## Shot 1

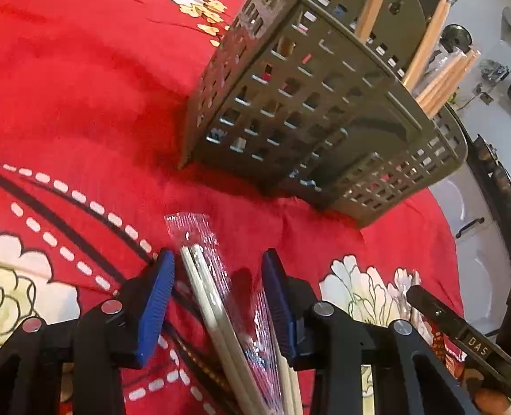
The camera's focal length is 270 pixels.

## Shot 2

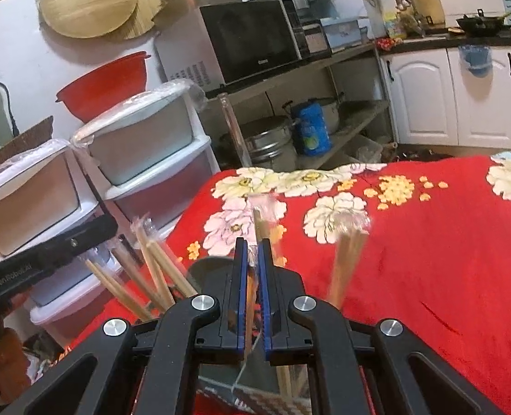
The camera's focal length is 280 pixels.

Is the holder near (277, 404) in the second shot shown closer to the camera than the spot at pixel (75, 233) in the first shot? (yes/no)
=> No.
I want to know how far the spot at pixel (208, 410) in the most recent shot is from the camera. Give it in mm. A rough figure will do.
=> 239 millimetres.
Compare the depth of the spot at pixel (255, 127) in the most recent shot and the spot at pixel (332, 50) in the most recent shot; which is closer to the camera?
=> The spot at pixel (255, 127) in the most recent shot.
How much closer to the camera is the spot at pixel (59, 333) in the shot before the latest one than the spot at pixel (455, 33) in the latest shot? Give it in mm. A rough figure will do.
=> 1027 millimetres.
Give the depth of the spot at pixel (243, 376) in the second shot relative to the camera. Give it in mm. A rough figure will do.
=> 174 millimetres.
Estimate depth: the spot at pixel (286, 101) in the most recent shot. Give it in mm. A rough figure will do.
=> 1395 millimetres.
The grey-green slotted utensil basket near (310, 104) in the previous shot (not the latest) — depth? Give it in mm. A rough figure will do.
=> 122 millimetres.
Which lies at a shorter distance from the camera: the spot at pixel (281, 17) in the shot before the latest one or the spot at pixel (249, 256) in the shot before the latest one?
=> The spot at pixel (281, 17) in the shot before the latest one.
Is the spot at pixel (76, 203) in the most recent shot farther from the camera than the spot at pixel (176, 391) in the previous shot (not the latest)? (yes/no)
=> Yes.
